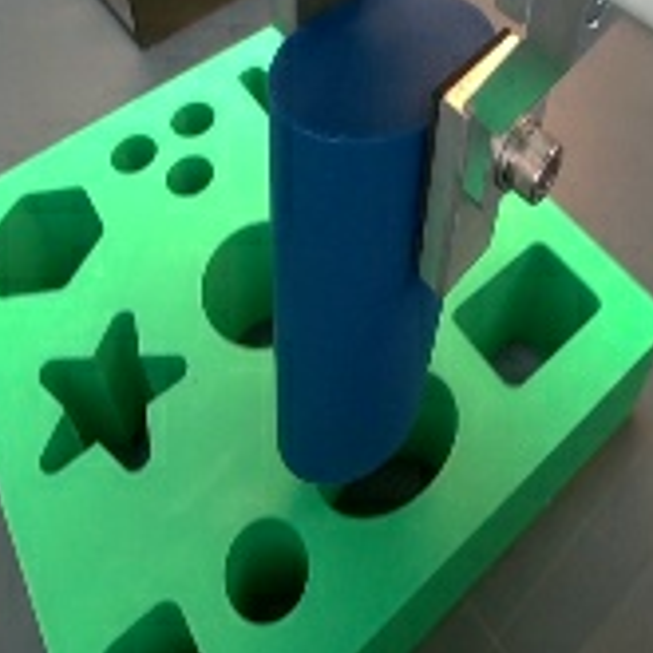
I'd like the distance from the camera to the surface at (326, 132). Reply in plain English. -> Estimated at 0.123m.
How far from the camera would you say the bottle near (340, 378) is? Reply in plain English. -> There isn't a bottle in this view.
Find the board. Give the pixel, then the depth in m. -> (89, 556), 0.203m
